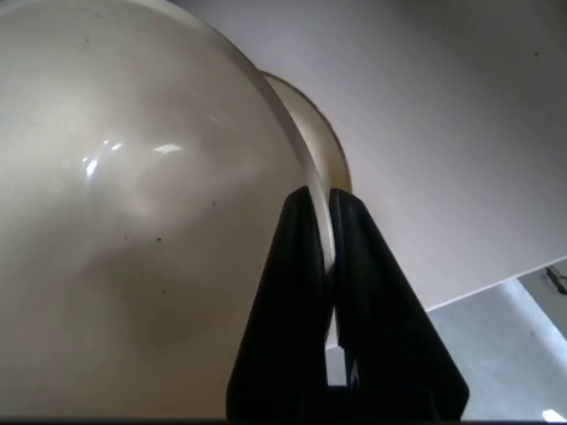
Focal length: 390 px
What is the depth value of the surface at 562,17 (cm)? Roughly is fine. 18 cm
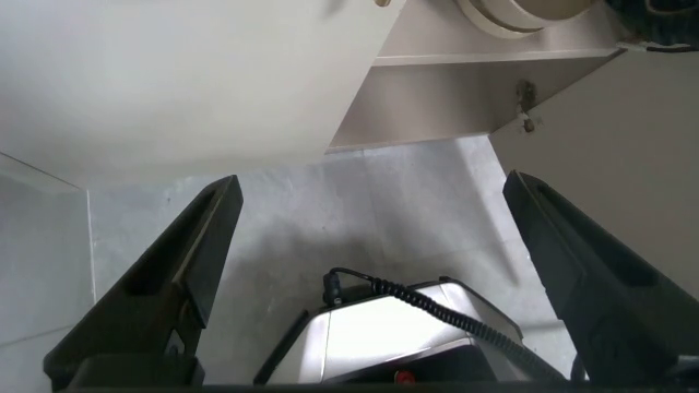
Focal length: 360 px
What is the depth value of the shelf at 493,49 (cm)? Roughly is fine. 44 cm
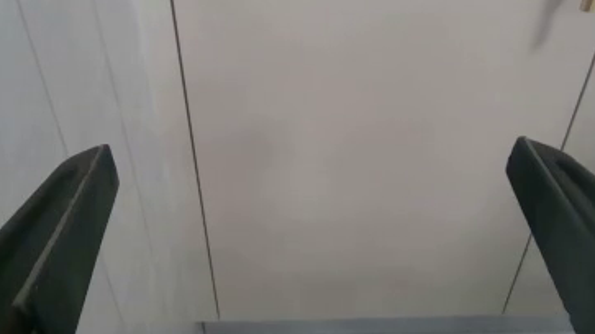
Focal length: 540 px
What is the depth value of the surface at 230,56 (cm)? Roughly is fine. 60 cm
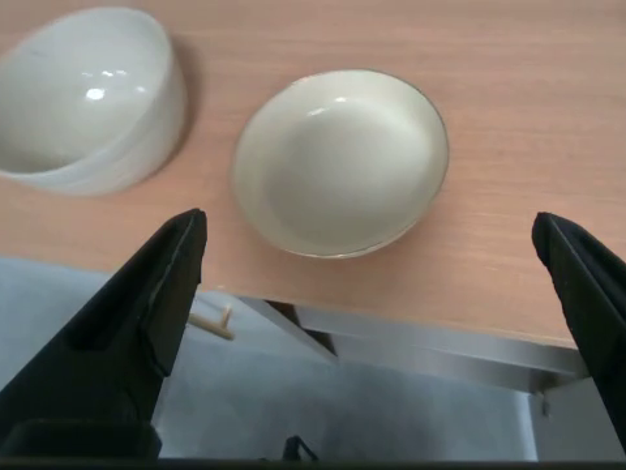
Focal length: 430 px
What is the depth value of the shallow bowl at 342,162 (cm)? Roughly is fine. 30 cm
